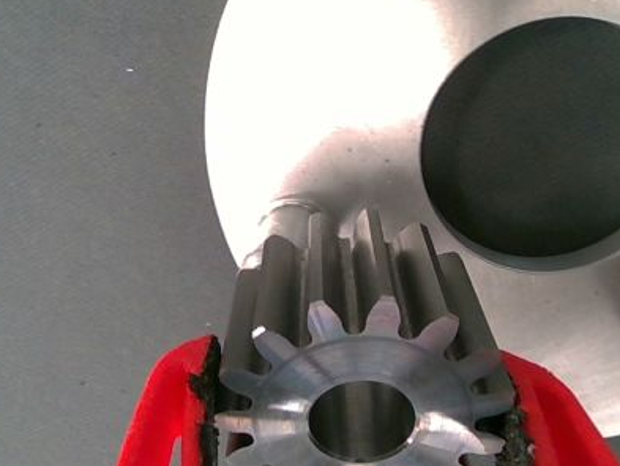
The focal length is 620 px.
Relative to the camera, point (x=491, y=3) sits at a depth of 0.108m.
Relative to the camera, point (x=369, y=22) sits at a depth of 0.111m.
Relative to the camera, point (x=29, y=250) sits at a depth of 0.143m.
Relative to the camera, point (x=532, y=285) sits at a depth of 0.128m.
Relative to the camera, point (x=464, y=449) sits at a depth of 0.087m.
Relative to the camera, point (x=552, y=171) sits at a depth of 0.124m.
